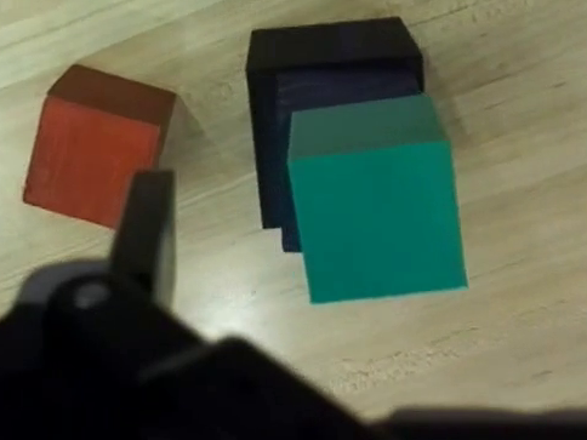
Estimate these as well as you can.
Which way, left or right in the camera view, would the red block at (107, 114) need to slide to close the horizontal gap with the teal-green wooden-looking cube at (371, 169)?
right
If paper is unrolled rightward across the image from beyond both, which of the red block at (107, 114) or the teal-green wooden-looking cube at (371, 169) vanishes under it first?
the red block
